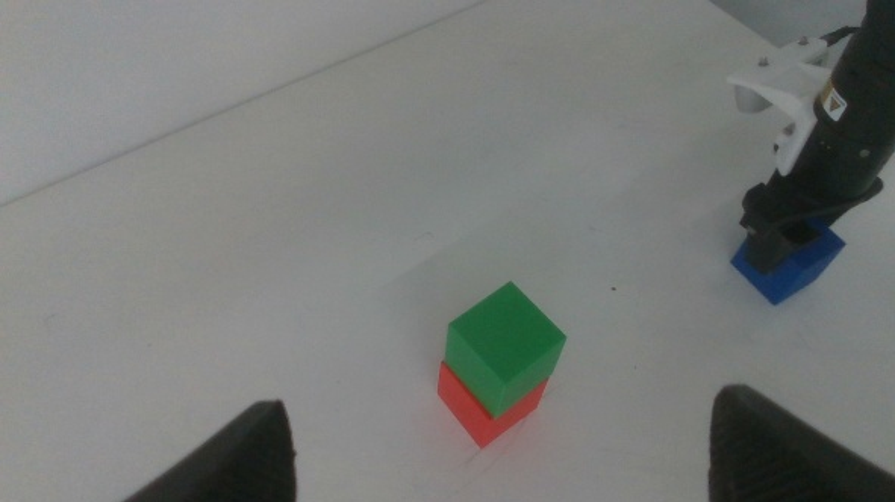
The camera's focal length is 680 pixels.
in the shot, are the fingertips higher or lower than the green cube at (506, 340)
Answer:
lower
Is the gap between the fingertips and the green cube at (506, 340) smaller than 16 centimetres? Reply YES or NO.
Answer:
NO
